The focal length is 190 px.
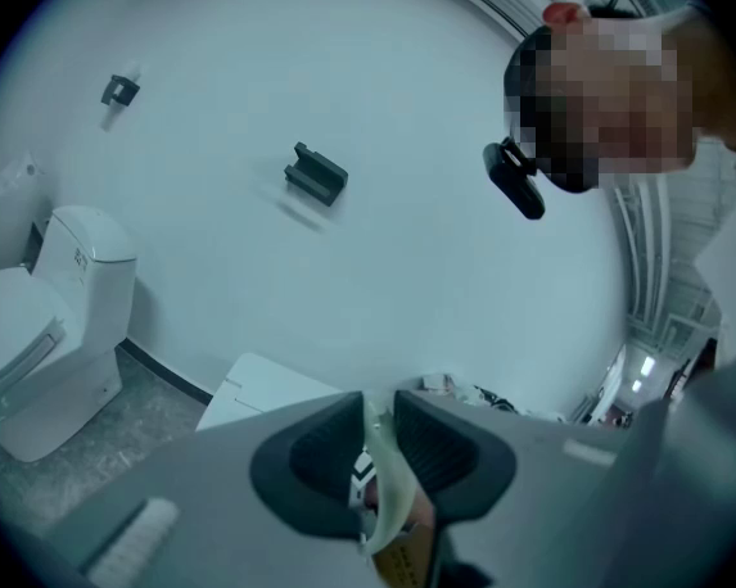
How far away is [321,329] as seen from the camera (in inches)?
26.63

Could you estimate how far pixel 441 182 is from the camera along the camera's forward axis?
1.944 ft

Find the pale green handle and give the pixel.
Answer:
[391,507]

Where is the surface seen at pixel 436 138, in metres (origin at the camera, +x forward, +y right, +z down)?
(0.546, 0.233, -0.549)

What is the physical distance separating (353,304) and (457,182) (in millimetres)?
578

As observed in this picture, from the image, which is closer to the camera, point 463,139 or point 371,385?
point 463,139

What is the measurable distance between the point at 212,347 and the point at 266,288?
35.6cm

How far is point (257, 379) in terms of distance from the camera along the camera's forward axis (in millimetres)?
477

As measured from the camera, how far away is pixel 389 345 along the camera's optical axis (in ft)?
2.409

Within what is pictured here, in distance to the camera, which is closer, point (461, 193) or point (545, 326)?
point (461, 193)

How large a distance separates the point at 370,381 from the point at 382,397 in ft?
0.371

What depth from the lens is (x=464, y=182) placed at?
60.1cm

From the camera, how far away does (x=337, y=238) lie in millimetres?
603

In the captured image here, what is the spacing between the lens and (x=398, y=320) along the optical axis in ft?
2.326

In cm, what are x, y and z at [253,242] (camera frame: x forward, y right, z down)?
(56.8, -37.1, -16.9)

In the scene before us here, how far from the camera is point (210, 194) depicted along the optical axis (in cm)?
49.4

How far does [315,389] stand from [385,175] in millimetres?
732

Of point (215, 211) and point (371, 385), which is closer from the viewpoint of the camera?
point (215, 211)
